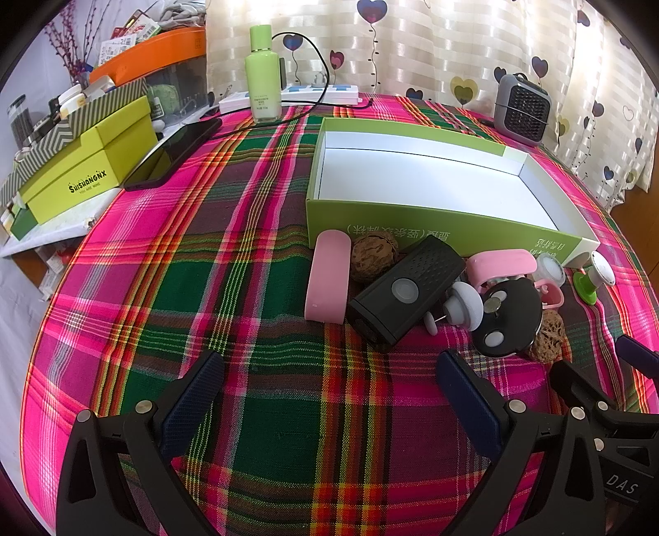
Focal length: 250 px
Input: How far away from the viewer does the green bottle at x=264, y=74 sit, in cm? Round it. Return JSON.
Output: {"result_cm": 25}
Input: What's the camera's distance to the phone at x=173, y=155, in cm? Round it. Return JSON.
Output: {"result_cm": 24}
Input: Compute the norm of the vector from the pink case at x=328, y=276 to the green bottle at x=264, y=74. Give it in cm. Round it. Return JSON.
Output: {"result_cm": 31}
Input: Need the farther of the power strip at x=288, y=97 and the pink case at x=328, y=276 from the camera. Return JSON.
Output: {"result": "power strip"}
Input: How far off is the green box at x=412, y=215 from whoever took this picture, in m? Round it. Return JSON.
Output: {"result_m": 0.13}
